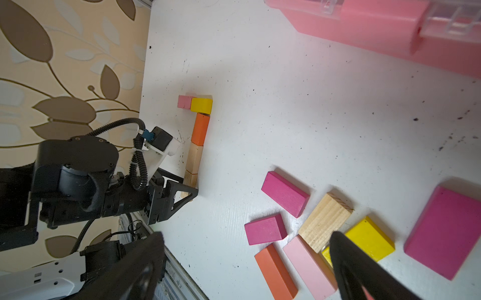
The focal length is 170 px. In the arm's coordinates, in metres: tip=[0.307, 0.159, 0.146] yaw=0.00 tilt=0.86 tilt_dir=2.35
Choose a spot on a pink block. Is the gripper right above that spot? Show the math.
Pink block: pixel (440, 239)
Where the gripper would land: (314, 205)
Gap right in the picture ≈ 0.095 m
Gap up in the picture ≈ -0.012 m
Picture right, in the arm's axes = (cos(yaw), sin(yaw)) = (cos(0.00), sin(0.00)) = (1.000, 0.000)
Picture up, in the arm's axes = (-sin(yaw), cos(yaw)) = (0.000, 1.000)
Move = gap right · picture right + gap up · picture up = 0.095 · (1.000, 0.000) + (-0.012) · (0.000, 1.000) = (0.095, -0.012) m
Goal = tip + move = (0.307, 0.159) + (0.095, -0.012) = (0.402, 0.147) m
Distance to move = √(0.095² + (-0.012)²) = 0.096 m
Lined up (within 0.02 m)? 0.096 ≥ 0.02, so no
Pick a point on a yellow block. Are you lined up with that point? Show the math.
Yellow block: pixel (366, 235)
Where the gripper would land: (314, 205)
Gap right in the picture ≈ 0.048 m
Gap up in the picture ≈ -0.021 m
Picture right, in the arm's axes = (cos(yaw), sin(yaw)) = (cos(0.00), sin(0.00)) = (1.000, 0.000)
Picture up, in the arm's axes = (-sin(yaw), cos(yaw)) = (0.000, 1.000)
Move = gap right · picture right + gap up · picture up = 0.048 · (1.000, 0.000) + (-0.021) · (0.000, 1.000) = (0.048, -0.021) m
Goal = tip + move = (0.307, 0.159) + (0.048, -0.021) = (0.355, 0.138) m
Distance to move = √(0.048² + (-0.021)²) = 0.052 m
Lined up (within 0.02 m)? 0.052 ≥ 0.02, so no
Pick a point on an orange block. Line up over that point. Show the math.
Orange block: pixel (278, 278)
Where the gripper would land: (314, 205)
Gap right in the picture ≈ -0.050 m
Gap up in the picture ≈ -0.094 m
Picture right, in the arm's axes = (cos(yaw), sin(yaw)) = (cos(0.00), sin(0.00)) = (1.000, 0.000)
Picture up, in the arm's axes = (-sin(yaw), cos(yaw)) = (0.000, 1.000)
Move = gap right · picture right + gap up · picture up = -0.050 · (1.000, 0.000) + (-0.094) · (0.000, 1.000) = (-0.050, -0.094) m
Goal = tip + move = (0.307, 0.159) + (-0.050, -0.094) = (0.257, 0.065) m
Distance to move = √((-0.050)² + (-0.094)²) = 0.106 m
Lined up before the move (within 0.02 m)? 0.106 ≥ 0.02, so no
